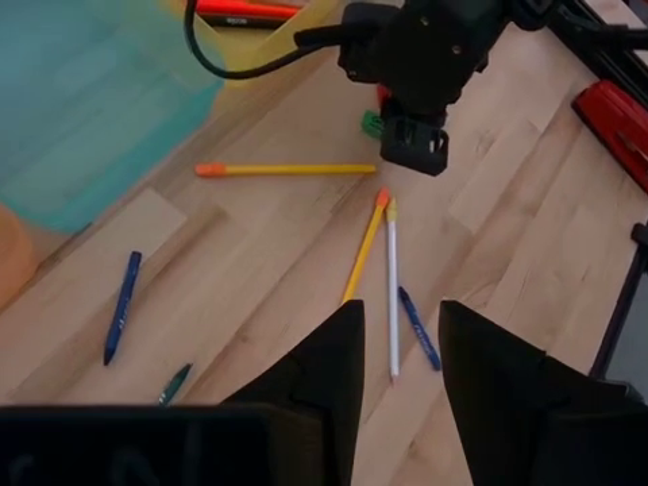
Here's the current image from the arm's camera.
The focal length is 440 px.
**Estimate how far from the lens the spot at pixel column 564, row 85 is. Use inches.**
About 22.7 inches.

**Which one is deeper in the image, the spot at pixel column 166, row 380 or the spot at pixel column 477, row 99?**
The spot at pixel column 477, row 99.

**From where this photo was taken, how far away is the spot at pixel column 535, row 394? Use inches.**
About 2.3 inches.

**The spot at pixel column 435, row 81 is it farther from camera than the spot at pixel column 343, row 423? True or false?**
True.

**Can you estimate how far the spot at pixel column 343, row 423 is from the spot at pixel column 435, row 81? Use inches.**
About 9.9 inches.

**depth from camera for the spot at pixel column 294, row 85
Use inches.**
About 17.7 inches.

**What's the straight distance from the spot at pixel column 294, row 85 over to the spot at pixel column 166, row 380? Use inches.**
About 11.8 inches.

